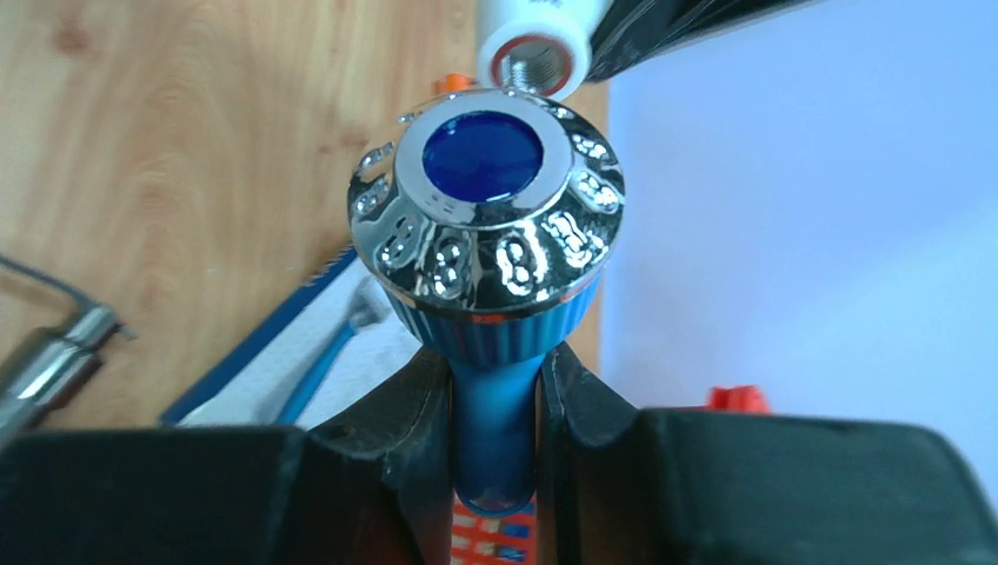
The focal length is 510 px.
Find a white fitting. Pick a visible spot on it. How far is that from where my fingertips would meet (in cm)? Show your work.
Where the fingertips would meet: pixel (473, 341), depth ~ 14.9 cm
White fitting: pixel (534, 52), depth ~ 16.3 cm
Forward = object depth - fingertip depth = 16.3 - 14.9 = 1.4 cm
Right of the fingertips ~ 1.9 cm
Down from the fingertips ~ -9.2 cm
Straight-line distance = sqrt(forward**2 + right**2 + down**2) = sqrt(1.4**2 + 1.9**2 + (-9.2)**2) = 9.5 cm
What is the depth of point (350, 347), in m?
0.319
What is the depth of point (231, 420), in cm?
25.6
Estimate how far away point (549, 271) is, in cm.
6.6
